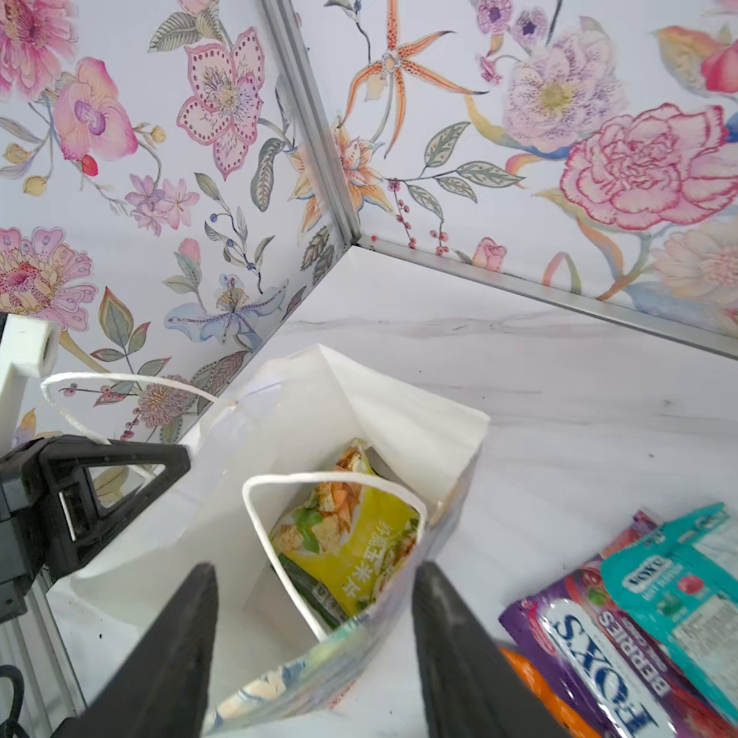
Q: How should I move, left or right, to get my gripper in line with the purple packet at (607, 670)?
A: Measured against the claw, the purple packet at (607, 670) lies right.
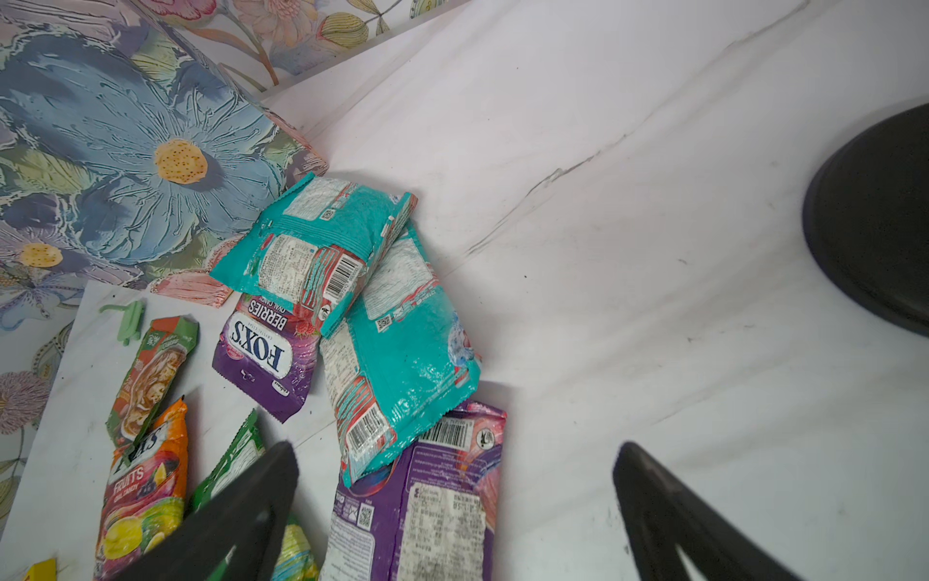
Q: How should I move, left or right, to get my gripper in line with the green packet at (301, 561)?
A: Measured against the claw, the green packet at (301, 561) lies left.
